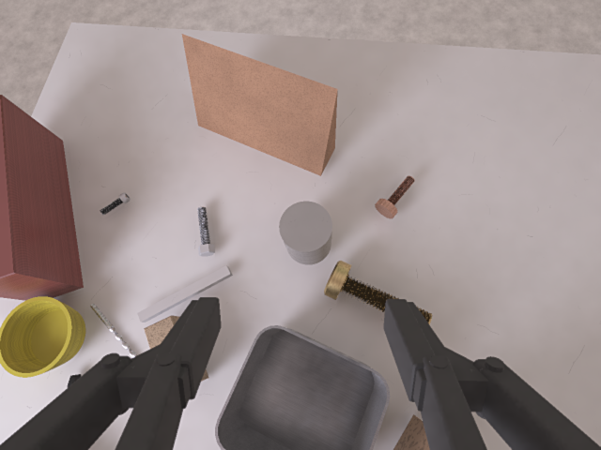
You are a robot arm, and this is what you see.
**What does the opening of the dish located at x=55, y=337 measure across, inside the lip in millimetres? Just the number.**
54

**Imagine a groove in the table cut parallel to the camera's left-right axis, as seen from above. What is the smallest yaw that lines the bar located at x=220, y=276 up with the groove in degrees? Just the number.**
28

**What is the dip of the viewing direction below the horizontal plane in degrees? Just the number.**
72

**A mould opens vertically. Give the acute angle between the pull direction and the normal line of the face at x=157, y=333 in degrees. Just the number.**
0

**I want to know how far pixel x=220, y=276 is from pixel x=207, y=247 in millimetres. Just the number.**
26

